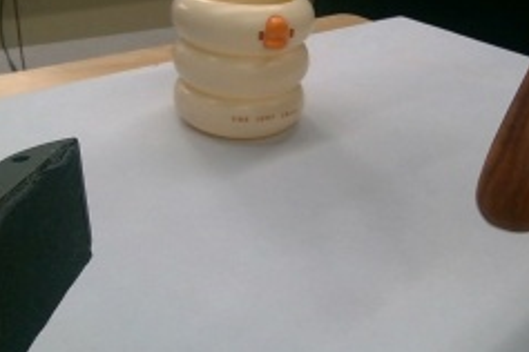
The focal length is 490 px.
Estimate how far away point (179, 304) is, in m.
0.231
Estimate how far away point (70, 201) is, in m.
0.086
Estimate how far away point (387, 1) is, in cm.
128.2
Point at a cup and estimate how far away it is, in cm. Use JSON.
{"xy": [244, 18], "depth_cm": 31.7}
